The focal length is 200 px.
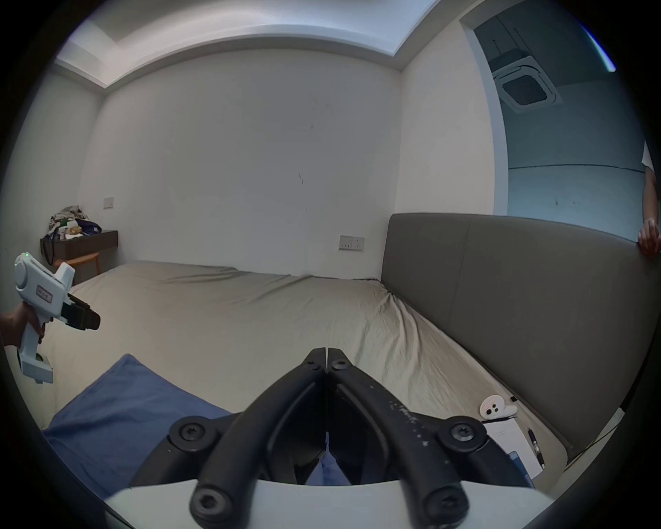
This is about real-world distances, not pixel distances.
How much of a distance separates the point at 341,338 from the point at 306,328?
5.32 inches

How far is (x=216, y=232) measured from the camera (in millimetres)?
1184

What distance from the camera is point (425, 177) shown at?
0.974 metres

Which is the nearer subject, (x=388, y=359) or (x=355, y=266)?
(x=388, y=359)

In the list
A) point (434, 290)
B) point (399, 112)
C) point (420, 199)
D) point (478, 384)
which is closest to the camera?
point (478, 384)

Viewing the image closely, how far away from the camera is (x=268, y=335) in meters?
0.601

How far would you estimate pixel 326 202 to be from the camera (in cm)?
125.4

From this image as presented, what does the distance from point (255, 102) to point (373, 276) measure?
1563mm

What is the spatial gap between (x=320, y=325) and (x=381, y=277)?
77.9 cm

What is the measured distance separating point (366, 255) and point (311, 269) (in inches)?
16.04

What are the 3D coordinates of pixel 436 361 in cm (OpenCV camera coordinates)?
(34.6, 31.5, 53.2)

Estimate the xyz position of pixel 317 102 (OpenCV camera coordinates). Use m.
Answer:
(-0.096, -1.152, 1.074)

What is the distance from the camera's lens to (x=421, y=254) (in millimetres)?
906

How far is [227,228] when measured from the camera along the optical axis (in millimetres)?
1191

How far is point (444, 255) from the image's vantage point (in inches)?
28.94

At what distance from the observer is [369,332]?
70.3cm

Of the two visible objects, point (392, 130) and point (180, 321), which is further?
point (392, 130)

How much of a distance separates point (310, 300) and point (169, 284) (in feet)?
2.569

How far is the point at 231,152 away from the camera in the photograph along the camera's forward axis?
107.5 cm

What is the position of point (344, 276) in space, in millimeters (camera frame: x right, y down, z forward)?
(95, 82, 1387)

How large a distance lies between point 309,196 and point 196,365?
1.123 m

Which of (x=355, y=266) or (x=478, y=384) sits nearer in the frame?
(x=478, y=384)

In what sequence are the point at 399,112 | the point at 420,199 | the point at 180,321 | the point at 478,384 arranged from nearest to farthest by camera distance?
the point at 478,384, the point at 180,321, the point at 420,199, the point at 399,112
